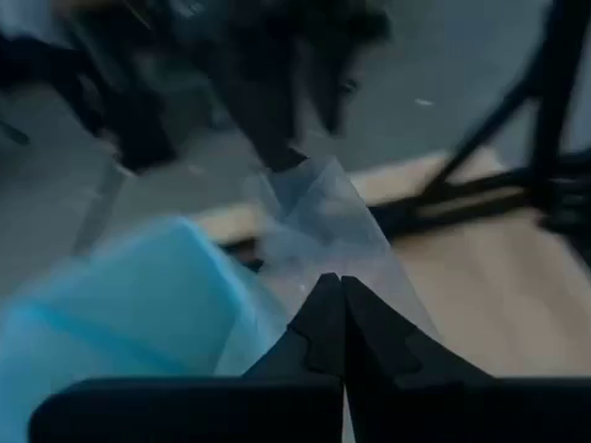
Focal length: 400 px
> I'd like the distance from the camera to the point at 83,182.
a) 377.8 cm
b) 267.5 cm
b)
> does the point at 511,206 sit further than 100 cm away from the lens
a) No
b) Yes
a)
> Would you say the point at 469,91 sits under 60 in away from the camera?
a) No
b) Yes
a)
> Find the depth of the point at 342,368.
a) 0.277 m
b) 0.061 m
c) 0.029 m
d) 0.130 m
b)
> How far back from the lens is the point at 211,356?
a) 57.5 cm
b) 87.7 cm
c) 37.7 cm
a)
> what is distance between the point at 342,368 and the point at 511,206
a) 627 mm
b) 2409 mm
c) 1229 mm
a)
